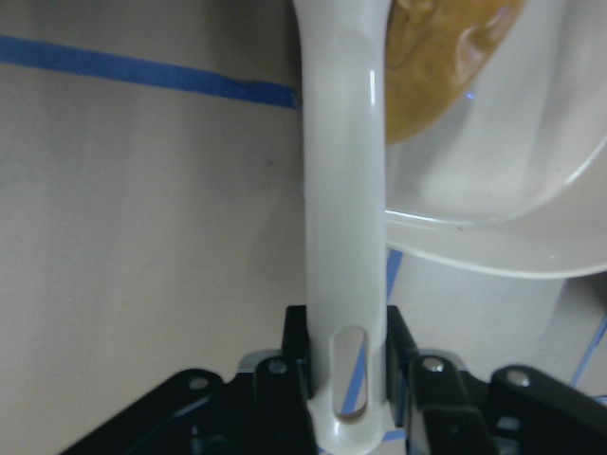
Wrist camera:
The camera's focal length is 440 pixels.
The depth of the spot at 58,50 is 17.2 cm.
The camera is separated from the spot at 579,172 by 26.3 cm.
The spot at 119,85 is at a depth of 18.4 cm.
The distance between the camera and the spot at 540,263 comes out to 21.4 cm.
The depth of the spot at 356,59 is 12.4 cm.
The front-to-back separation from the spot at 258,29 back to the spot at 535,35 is 4.8 cm.
